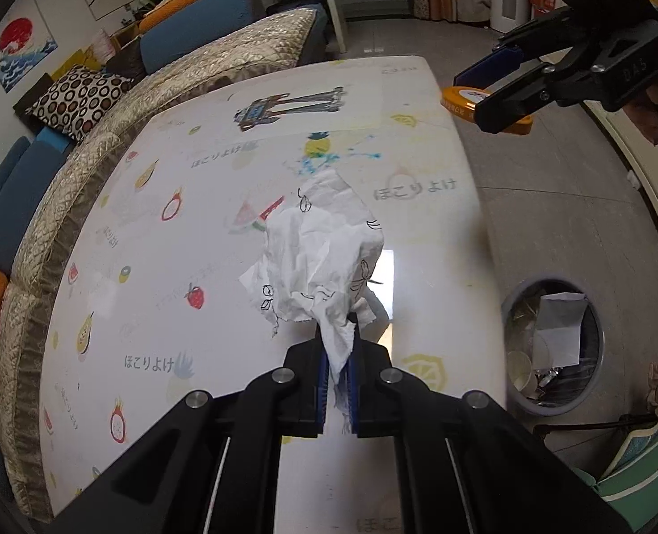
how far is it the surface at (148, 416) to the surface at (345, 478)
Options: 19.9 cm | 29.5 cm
19.9 cm
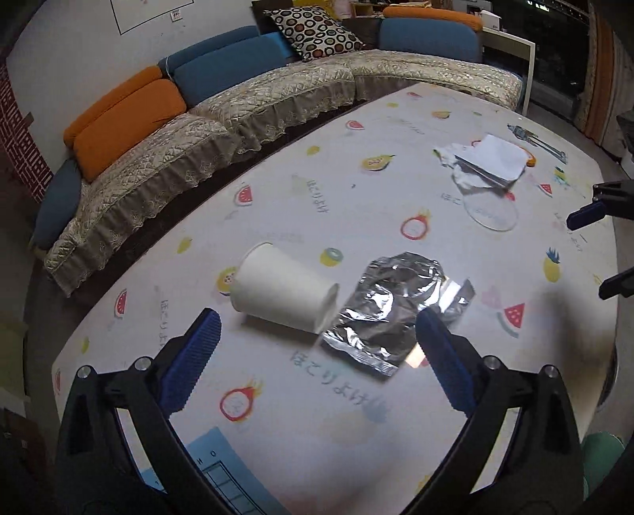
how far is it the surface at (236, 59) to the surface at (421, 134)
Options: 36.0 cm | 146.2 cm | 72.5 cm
146.2 cm
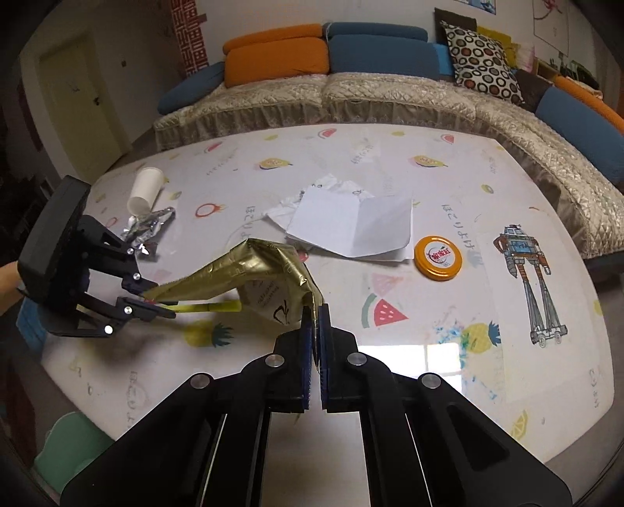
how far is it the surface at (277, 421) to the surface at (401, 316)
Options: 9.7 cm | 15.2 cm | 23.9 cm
15.2 cm
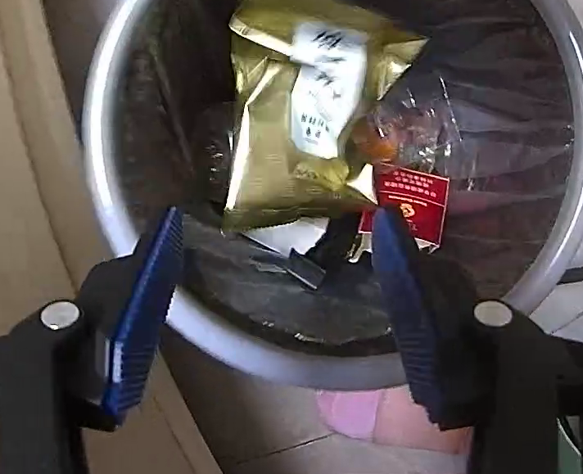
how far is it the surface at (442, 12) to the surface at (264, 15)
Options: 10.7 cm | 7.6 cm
10.7 cm
